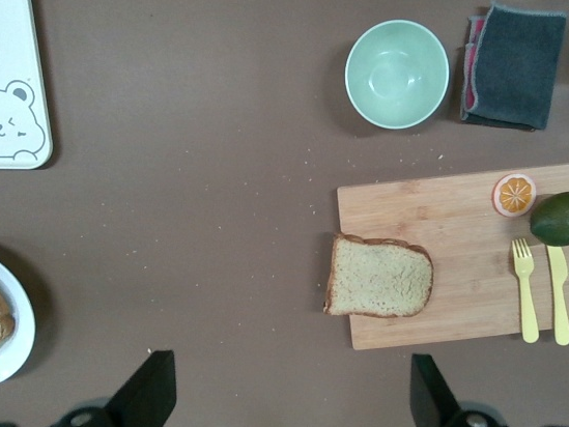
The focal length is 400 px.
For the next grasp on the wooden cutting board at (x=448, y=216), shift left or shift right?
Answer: right
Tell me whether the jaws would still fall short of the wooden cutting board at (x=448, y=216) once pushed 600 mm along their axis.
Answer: No.
